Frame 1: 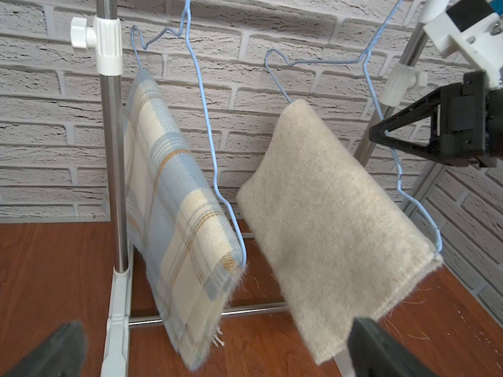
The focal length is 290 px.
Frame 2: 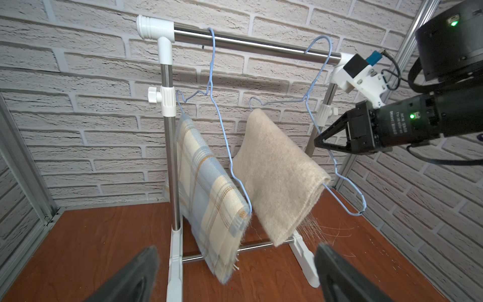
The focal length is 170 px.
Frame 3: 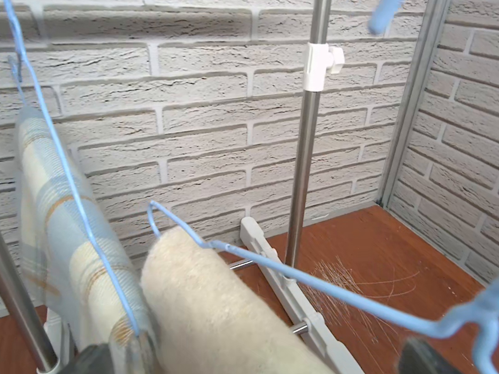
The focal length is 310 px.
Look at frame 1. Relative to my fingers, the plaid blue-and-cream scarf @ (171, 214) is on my left.
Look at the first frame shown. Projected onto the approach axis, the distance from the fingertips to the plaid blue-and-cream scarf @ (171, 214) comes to 0.216 meters.
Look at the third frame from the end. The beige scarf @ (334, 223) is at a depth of 0.353 meters.
